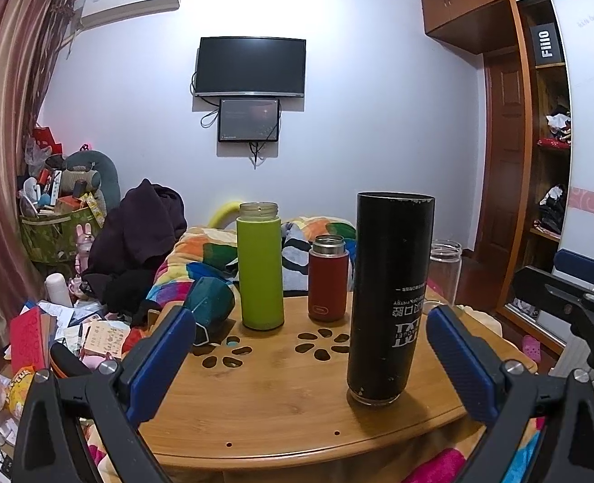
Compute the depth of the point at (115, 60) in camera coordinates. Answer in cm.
139.4
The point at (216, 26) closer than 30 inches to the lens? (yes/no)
No
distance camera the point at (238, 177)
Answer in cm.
185.4
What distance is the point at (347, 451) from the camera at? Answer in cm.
19.1
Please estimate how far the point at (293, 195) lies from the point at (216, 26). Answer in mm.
1396
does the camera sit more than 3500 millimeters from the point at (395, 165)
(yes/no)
No
